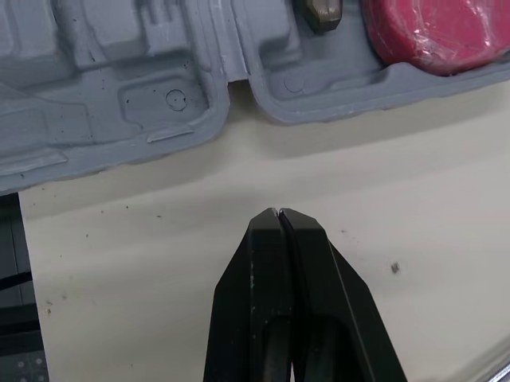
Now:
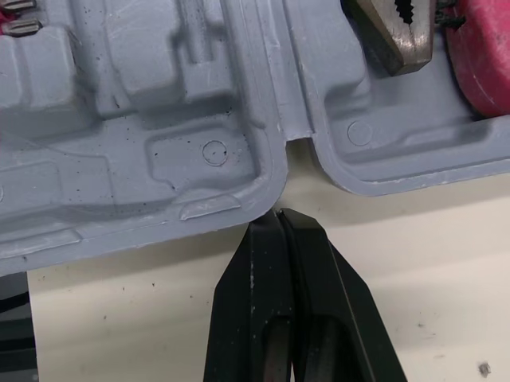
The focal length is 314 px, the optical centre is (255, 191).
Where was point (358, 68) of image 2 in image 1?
[284, 23]
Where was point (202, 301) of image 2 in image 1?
[169, 220]
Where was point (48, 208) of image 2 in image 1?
[37, 145]
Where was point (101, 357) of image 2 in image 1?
[87, 270]
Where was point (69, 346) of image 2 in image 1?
[60, 262]
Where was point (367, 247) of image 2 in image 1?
[302, 173]
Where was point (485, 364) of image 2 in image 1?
[396, 263]
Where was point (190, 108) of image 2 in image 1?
[153, 61]
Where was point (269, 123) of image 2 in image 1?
[214, 67]
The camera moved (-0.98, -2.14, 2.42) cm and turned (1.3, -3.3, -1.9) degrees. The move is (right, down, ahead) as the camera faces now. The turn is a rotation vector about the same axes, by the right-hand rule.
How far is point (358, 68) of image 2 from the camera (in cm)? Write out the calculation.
In image 1: (284, 23)
Lens distortion: small
Corrected for the turn = (284, 23) rotated by (-1.3, 3.3, 1.9) degrees = (307, 32)
Shift in x = 307 - 358 = -51 px
Pixels from centre = 307 - 255 = 52 px
Depth = (focal length * move right - pixels from centre * move ahead) / shift = (314 * (-0.98) - 52 * 2.42) / (-51) = (-307.72 - 125.84) / (-51) = -433.56 / (-51) = 8.5 cm
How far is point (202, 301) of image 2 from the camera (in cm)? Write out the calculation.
In image 1: (169, 220)
Lens distortion: small
Corrected for the turn = (169, 220) rotated by (-1.3, 3.3, 1.9) degrees = (187, 224)
Shift in y = 224 - 301 = -77 px
Pixels from centre = 224 - 191 = 33 px
Depth = (focal length * move down - pixels from centre * move ahead) / shift = (314 * (-2.14) - 33 * 2.42) / (-77) = (-671.96 - 79.86) / (-77) = -751.82 / (-77) = 9.8 cm
